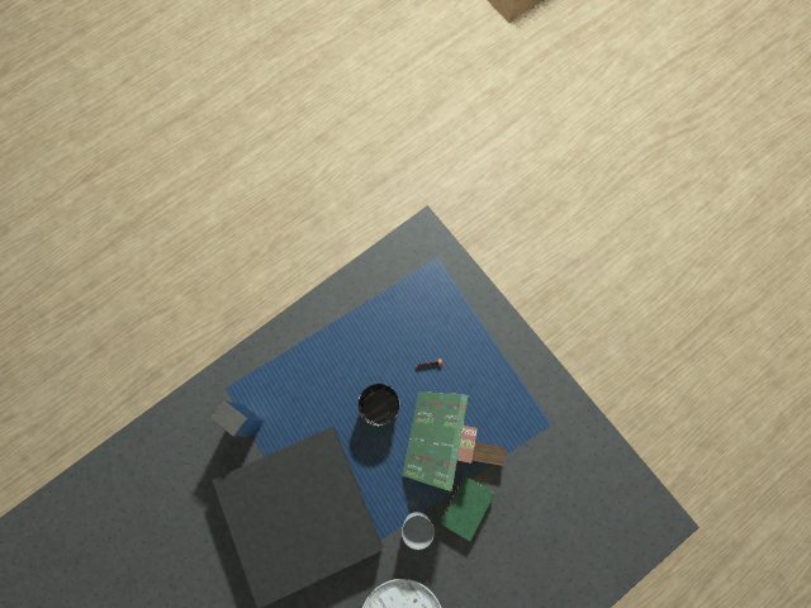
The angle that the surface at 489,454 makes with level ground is 0 deg.
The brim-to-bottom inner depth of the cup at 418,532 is 6.6 centimeters.
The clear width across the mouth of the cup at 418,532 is 5.9 centimeters.
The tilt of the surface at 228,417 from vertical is 89 deg.
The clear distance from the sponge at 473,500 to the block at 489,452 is 3.3 centimeters.
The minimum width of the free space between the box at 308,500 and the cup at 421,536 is 4.8 centimeters.
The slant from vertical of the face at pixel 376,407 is 90 deg.
